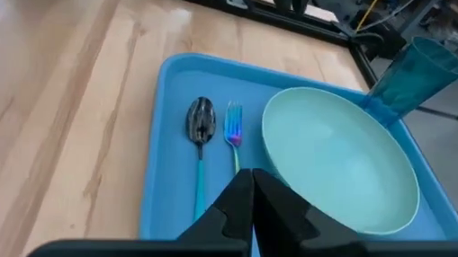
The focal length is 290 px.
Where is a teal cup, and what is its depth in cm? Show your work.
Position in the image: (427, 66)
Edges: (391, 65), (427, 98)
Apparent size = √((427 - 391)² + (98 - 65)²) = 49 px
Actual size ≈ 7.4 cm
Distance = focal length · actual size / apparent size = 290 · 7.4 / 49 = 43.8 cm
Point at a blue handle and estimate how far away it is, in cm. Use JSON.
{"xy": [199, 204], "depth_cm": 32.4}
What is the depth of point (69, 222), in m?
0.274
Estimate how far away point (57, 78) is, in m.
0.377
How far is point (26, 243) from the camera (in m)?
0.252
